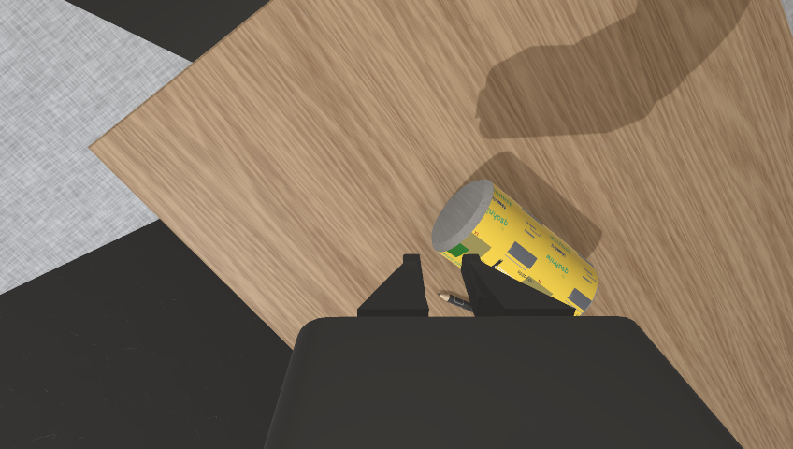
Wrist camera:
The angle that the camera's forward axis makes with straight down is 16°.
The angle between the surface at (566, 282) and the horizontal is 12°.
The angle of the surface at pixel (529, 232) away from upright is 54°.
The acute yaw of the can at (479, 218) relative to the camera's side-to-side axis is 37°.
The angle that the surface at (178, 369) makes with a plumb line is 0°.
